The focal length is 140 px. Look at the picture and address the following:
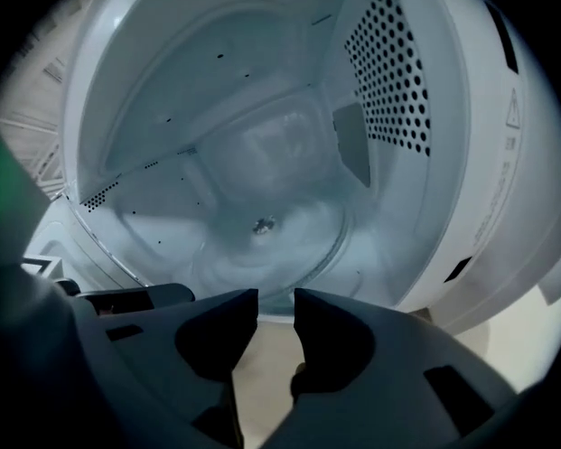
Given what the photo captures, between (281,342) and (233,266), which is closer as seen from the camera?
(281,342)

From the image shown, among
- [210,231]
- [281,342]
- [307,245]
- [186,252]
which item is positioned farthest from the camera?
[210,231]

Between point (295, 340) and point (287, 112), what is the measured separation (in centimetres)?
32.6

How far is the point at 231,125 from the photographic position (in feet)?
0.734

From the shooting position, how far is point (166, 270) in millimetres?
178

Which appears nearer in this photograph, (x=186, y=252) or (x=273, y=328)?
(x=273, y=328)

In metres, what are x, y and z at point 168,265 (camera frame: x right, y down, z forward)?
(-0.186, 0.068, 0.184)

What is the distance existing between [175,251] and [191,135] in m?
0.226

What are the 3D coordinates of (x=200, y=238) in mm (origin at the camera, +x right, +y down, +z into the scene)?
(-164, 30, 254)

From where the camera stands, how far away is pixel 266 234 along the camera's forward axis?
0.204 m

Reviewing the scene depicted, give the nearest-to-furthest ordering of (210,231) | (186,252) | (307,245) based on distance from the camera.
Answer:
(307,245) < (186,252) < (210,231)

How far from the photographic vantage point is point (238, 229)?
23.9 centimetres

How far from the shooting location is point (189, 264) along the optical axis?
0.206m

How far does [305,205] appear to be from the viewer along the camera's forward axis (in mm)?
213

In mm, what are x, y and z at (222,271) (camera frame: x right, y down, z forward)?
(-81, 66, 177)

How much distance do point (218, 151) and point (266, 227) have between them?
20.5 centimetres

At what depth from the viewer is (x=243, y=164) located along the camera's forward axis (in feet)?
0.869

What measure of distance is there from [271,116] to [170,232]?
0.276m

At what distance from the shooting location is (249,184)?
27.8cm

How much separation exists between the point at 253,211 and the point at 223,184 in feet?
0.380

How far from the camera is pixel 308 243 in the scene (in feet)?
0.544

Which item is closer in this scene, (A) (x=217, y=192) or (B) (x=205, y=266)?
(B) (x=205, y=266)

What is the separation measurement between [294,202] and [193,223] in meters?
0.210
